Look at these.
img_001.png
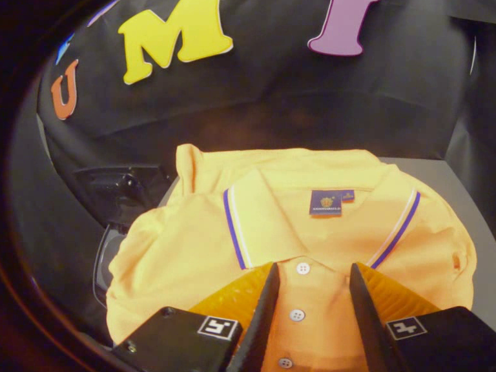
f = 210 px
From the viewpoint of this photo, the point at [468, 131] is 28.5 cm away.
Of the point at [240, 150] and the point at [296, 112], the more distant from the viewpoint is the point at [240, 150].
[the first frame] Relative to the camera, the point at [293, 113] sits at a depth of 52.9 cm.
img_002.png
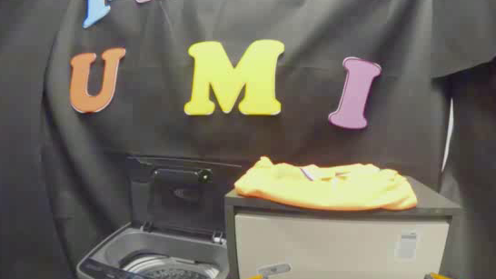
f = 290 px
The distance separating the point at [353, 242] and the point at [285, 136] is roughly 66.4 cm.
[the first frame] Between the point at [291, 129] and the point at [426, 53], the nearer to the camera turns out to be the point at [426, 53].
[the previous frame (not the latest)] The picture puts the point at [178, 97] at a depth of 52.4 cm.
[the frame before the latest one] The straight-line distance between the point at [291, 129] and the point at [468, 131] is 51.3 cm.
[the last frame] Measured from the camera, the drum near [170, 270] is 76.3 cm away.
